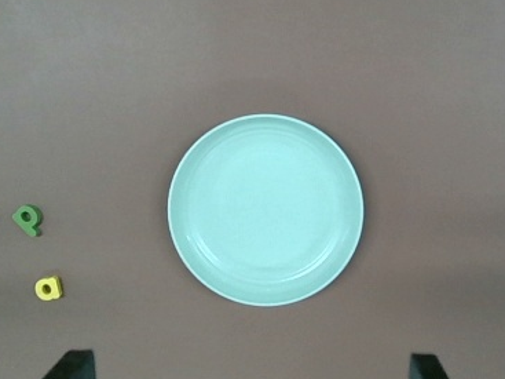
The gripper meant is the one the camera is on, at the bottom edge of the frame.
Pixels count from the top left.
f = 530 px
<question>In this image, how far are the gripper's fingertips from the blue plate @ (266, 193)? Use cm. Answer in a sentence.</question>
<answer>The fingertips are 39.8 cm from the blue plate.</answer>
